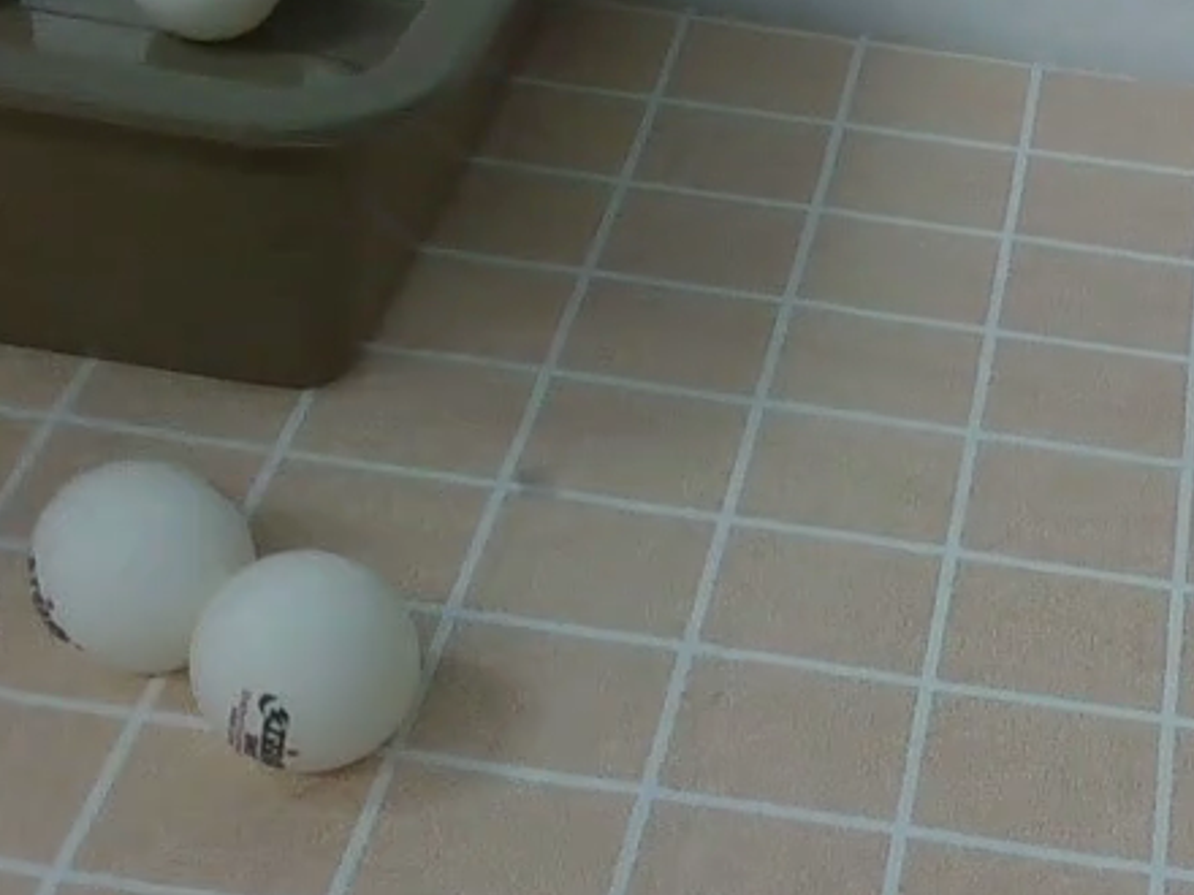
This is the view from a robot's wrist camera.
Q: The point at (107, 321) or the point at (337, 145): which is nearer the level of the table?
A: the point at (107, 321)
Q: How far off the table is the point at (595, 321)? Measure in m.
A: around 0.000 metres
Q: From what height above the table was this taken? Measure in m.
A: around 0.344 metres
